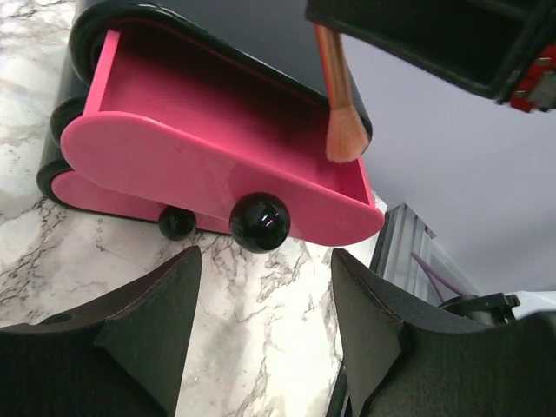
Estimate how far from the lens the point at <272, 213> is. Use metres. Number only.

0.162

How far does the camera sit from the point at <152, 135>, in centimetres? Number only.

13.1

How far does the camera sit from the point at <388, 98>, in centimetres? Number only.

53.5

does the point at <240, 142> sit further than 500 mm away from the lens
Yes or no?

No

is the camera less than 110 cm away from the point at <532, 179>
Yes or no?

Yes

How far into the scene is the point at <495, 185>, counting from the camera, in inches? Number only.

21.4

